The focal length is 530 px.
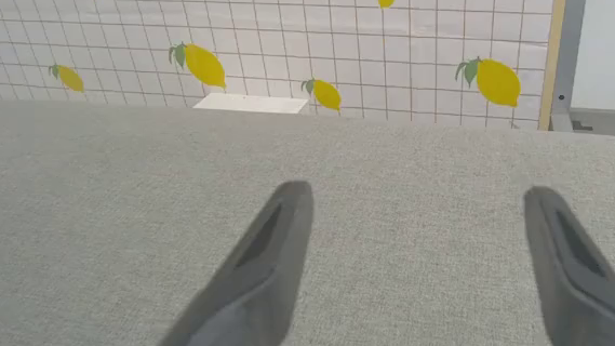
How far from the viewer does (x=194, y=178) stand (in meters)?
0.428

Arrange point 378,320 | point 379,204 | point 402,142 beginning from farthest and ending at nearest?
point 402,142 → point 379,204 → point 378,320

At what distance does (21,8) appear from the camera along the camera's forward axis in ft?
3.908

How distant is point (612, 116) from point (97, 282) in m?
1.067

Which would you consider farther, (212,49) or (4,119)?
(212,49)

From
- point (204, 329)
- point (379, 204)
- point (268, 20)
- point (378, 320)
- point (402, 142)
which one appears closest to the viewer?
point (204, 329)

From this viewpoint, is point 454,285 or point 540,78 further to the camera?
point 540,78

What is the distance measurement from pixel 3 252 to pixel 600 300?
1.257 ft

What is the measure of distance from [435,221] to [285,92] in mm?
771

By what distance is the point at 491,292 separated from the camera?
0.955 ft

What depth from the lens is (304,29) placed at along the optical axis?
100.0 centimetres

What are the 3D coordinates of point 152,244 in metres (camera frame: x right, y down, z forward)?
(-0.096, 0.045, 0.364)

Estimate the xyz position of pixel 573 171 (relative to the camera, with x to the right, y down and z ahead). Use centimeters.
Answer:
(20.5, -0.1, 38.5)

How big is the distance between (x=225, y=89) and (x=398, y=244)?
0.855 m

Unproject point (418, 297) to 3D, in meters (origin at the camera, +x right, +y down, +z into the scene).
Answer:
(0.063, 0.070, 0.296)

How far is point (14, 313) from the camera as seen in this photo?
330mm

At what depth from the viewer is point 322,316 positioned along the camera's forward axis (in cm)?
29.4

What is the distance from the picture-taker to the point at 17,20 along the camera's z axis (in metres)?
1.211

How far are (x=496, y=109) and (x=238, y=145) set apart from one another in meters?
0.634

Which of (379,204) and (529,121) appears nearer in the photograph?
(379,204)

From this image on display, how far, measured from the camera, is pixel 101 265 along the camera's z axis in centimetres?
35.2

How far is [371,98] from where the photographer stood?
102.7 cm

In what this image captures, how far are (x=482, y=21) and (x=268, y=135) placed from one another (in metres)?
0.560
